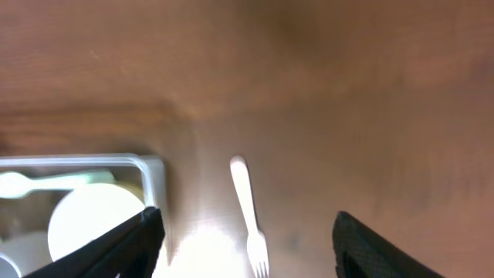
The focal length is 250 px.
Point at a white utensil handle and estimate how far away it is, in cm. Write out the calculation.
Location: (239, 170)
Opposite edges: (236, 157), (252, 232)
Span in pixels = sqrt((252 - 236)**2 + (232 - 157)**2) = 77 px
Real span ~ 10.8 cm
Depth = focal length * real span / span in pixels = 250 * 10.8 / 77 = 35.1 cm
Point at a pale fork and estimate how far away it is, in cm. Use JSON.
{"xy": [256, 239], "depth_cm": 35.1}
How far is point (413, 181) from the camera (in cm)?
35.5
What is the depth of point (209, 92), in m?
0.34
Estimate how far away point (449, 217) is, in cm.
35.8
